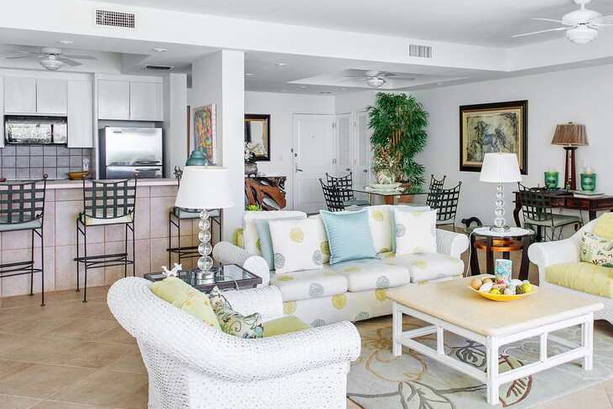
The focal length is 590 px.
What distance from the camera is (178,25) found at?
5.59 metres

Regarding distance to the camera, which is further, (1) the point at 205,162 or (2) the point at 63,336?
(1) the point at 205,162

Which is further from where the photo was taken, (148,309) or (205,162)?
(205,162)

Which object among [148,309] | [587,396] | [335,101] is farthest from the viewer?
[335,101]

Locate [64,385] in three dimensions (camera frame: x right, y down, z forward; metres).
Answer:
(-1.37, 1.03, 3.44)

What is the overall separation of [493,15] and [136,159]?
4897mm

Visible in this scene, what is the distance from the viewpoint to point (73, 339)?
4243mm

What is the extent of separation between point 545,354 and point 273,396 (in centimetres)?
167

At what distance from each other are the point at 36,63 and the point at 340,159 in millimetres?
5637

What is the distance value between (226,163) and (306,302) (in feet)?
7.67

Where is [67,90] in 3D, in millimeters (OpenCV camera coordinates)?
(-3197, -1533, 8186)

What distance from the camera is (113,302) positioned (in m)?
2.48

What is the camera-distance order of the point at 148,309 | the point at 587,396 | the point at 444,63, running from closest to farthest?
the point at 148,309 → the point at 587,396 → the point at 444,63

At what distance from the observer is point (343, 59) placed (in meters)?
6.64

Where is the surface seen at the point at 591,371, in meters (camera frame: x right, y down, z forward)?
(1.70, 1.00, 3.42)

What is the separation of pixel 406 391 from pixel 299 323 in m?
0.76

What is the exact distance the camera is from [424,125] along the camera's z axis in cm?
964

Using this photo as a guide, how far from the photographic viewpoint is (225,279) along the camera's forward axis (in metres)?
3.67

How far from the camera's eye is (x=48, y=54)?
21.9ft

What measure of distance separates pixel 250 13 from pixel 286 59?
1008mm

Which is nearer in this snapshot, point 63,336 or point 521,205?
point 63,336

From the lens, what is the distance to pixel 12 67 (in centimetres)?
777

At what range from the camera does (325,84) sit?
9.57 meters
